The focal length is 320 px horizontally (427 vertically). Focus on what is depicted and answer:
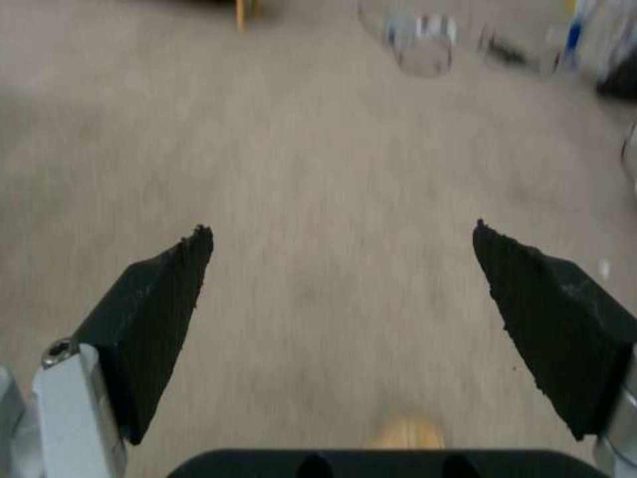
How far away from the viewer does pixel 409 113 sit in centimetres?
116.7

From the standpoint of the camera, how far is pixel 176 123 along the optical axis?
981mm

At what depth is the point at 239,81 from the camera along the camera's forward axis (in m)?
1.18

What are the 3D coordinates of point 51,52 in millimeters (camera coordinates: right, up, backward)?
(-977, 516, -1164)

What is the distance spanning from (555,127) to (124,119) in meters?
1.51

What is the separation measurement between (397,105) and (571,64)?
1.08 meters

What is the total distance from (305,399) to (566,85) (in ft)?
5.46

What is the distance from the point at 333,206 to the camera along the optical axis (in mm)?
831

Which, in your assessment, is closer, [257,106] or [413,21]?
[257,106]

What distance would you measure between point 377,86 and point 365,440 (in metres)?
1.04

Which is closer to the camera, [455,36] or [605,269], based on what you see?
[605,269]

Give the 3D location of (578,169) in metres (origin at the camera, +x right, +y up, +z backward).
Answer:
(0.864, 0.178, -1.065)

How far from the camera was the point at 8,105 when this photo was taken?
0.95 m

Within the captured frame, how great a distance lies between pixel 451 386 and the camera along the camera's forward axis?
22.96 inches

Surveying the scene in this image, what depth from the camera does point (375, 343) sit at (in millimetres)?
618

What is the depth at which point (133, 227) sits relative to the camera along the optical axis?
71.9 cm

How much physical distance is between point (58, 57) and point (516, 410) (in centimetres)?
159.0

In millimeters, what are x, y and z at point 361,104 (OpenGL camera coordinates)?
(152, 372, -1170)

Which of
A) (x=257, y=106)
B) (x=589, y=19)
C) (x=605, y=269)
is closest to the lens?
(x=605, y=269)

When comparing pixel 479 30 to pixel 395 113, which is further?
pixel 479 30

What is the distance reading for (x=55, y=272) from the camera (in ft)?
2.07

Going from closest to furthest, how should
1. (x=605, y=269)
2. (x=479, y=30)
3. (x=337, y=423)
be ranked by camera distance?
1. (x=337, y=423)
2. (x=605, y=269)
3. (x=479, y=30)

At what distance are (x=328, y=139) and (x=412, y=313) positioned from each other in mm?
521
